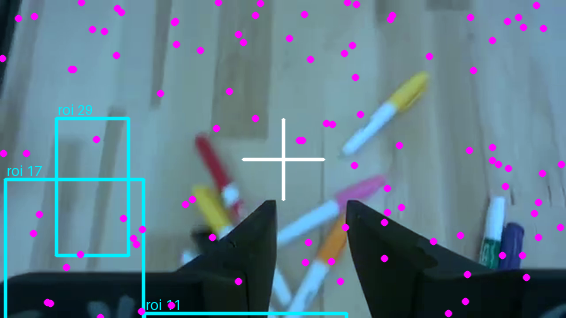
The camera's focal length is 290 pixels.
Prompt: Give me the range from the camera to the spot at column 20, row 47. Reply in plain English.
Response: I'd say 253 mm.

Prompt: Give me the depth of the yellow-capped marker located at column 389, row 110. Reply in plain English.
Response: Roughly 215 mm from the viewpoint.

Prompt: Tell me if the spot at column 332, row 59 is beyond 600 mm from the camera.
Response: No

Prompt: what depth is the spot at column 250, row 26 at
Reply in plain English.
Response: Maybe 246 mm.

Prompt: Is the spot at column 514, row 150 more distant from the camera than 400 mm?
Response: No

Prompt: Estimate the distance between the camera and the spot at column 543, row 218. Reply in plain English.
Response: Depth: 205 mm.

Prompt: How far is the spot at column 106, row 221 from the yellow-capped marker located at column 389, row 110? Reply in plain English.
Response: roughly 232 mm

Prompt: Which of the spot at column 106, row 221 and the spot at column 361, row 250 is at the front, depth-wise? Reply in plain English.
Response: The spot at column 361, row 250 sits closer.

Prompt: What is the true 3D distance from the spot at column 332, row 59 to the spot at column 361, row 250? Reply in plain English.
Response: Roughly 186 mm in a straight line.

